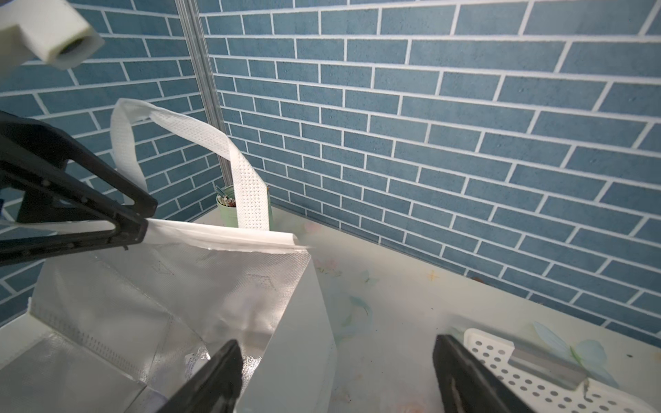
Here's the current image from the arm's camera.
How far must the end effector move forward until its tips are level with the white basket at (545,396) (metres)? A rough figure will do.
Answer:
0.12 metres
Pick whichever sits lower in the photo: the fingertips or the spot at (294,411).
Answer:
the spot at (294,411)
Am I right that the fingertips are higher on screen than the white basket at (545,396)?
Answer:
yes
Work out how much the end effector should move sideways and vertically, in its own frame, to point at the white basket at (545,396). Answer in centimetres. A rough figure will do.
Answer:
30 centimetres right; 27 centimetres down
